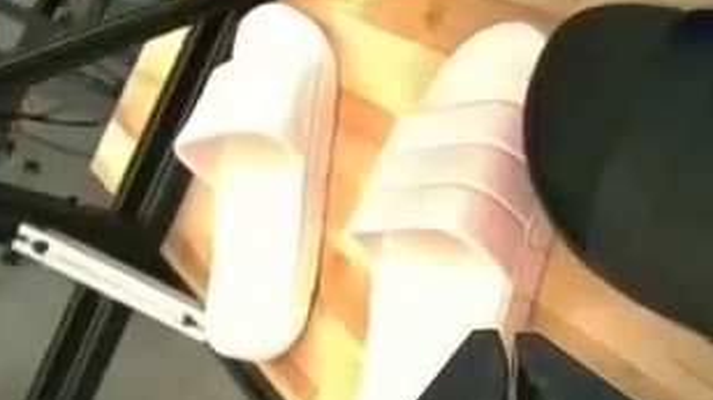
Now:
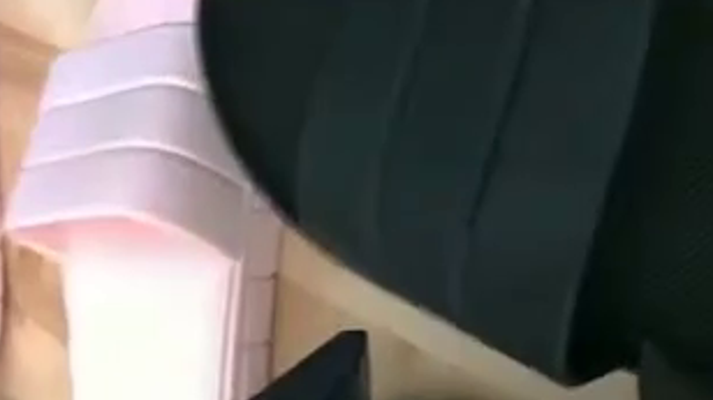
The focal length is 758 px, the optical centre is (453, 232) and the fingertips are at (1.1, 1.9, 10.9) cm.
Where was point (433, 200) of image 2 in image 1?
[690, 238]
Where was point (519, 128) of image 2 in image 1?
out of view
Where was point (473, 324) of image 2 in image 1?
[704, 328]
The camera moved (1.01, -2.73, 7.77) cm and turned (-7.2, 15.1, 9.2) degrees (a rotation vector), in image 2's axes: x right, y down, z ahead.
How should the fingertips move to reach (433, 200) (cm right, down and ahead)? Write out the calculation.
Same point in image 1: (690, 238)
Lens distortion: small
Corrected for the turn = (690, 238) rotated by (7.2, -15.1, -9.2) degrees = (475, 123)
Disparity in y = 123 - 200 = -77 px
Pixels from centre = 123 - 232 = -109 px
Depth = (focal length × move down - pixels from centre × move ahead) / disparity = (758 × (-2.73) - (-109) × 7.77) / (-77) = (-2069.34 - (-846.93)) / (-77) = -1222.41 / (-77) = 15.9 cm
Right of the camera = (x - centre x) × depth / focal length = (433 - 453) × 15.9 / 758 = -0.4 cm
Down from the camera = (y - centre y) × depth / focal length = (200 - 232) × 15.9 / 758 = -0.7 cm
Offset = (right, down, depth) - fingertips = (-0.4, -0.7, 15.9) - (1.1, 1.9, 10.9) = (-1.5, -2.6, 5.0) cm
Would closing now pinch that exact spot? no
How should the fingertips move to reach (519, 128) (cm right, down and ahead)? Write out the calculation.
Same point in image 1: out of view, so can't triangulate
Depth ≈ 14.5 cm
Right of the camera = (x - centre x) × depth / focal length = (519 - 453) × 14.5 / 758 = 1.3 cm
Down from the camera = (y - centre y) × depth / focal length = (128 - 232) × 14.5 / 758 = -2.0 cm
Offset = (right, down, depth) - fingertips = (1.3, -2.0, 14.5) - (1.1, 1.9, 10.9) = (0.2, -3.9, 3.6) cm
Would closing now pinch that exact spot? no
